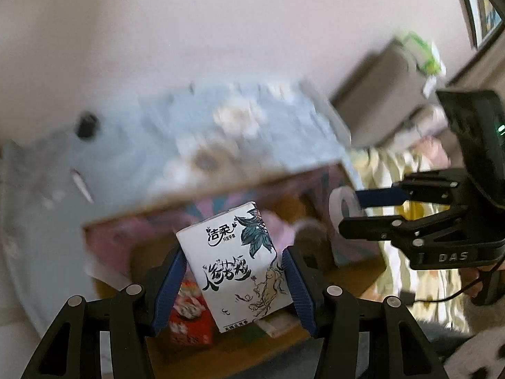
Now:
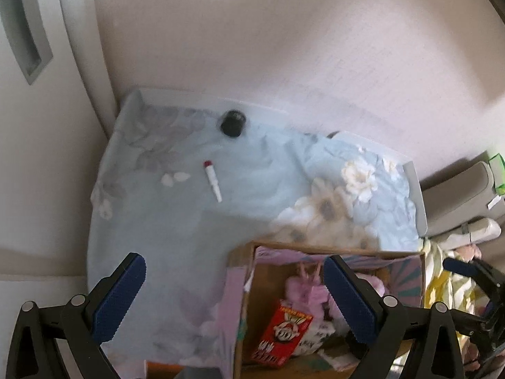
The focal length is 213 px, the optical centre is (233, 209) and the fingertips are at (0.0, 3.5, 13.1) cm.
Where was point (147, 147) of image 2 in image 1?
[32, 183]
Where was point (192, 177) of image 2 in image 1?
[66, 191]
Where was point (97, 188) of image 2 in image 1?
[2, 236]
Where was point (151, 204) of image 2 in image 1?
[43, 230]
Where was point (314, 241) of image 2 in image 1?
[198, 198]
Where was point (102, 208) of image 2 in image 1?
[11, 250]
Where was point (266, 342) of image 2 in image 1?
[175, 324]
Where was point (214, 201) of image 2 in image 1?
[87, 203]
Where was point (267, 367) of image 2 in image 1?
[198, 348]
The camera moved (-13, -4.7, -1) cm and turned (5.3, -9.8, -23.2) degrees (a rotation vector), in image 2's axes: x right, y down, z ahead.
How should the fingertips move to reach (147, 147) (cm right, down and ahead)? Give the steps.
Match in image 1: (32, 183)
Lens distortion: too large to triangulate
Depth ≈ 31.0 cm
Right of the camera ≈ -13.6 cm
Down from the camera ≈ -9.8 cm
From the fingertips = (right, down, depth) - fingertips = (-13.6, -9.8, 31.0) - (0.0, 3.5, 13.1) = (-13.6, -13.3, 17.9) cm
Between the fingers? no
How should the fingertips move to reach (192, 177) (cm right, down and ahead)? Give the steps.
Match in image 1: (66, 191)
Lens distortion: too large to triangulate
Depth ≈ 31.2 cm
Right of the camera = (x - centre x) * depth / focal length = (192 - 233) * 31.2 / 213 = -6.0 cm
Down from the camera = (y - centre y) * depth / focal length = (177 - 209) * 31.2 / 213 = -4.7 cm
From the fingertips = (right, down, depth) - fingertips = (-6.0, -4.7, 31.2) - (0.0, 3.5, 13.1) = (-6.0, -8.2, 18.1) cm
Between the fingers? no
